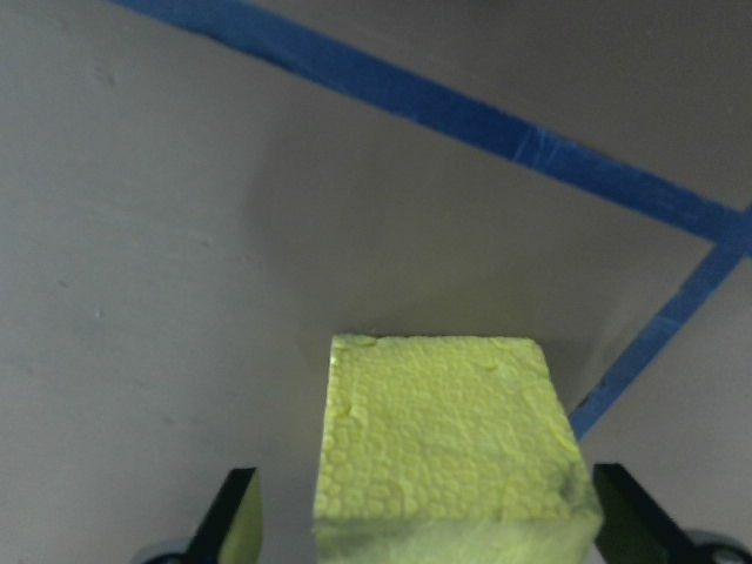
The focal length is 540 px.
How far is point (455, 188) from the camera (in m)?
0.133
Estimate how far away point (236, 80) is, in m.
0.118
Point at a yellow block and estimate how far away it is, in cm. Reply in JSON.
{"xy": [452, 463], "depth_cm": 12.0}
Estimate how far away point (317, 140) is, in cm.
12.5
